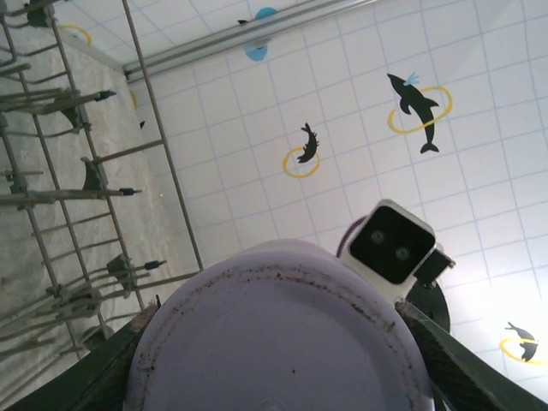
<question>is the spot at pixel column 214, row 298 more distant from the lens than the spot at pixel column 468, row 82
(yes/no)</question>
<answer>no</answer>
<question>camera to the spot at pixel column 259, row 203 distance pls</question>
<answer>74.3 cm</answer>
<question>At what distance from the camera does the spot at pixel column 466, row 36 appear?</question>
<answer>66.7 cm</answer>
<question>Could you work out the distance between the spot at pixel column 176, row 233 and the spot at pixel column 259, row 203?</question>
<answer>20.2 cm</answer>
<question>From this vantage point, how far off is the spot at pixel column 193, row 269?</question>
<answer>77.1 cm</answer>
